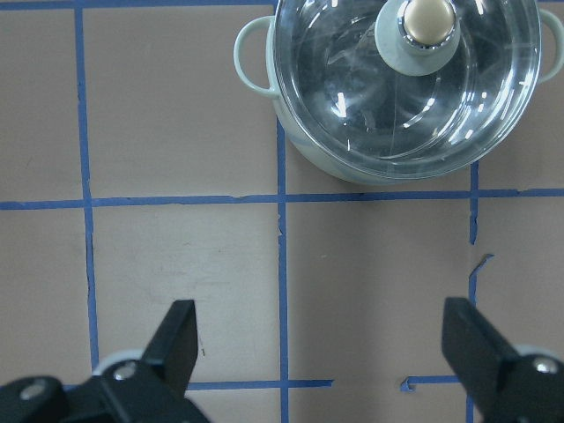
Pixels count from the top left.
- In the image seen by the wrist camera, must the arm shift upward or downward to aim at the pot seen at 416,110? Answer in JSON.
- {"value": "up"}
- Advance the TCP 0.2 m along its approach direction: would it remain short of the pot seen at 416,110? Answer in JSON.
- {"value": true}
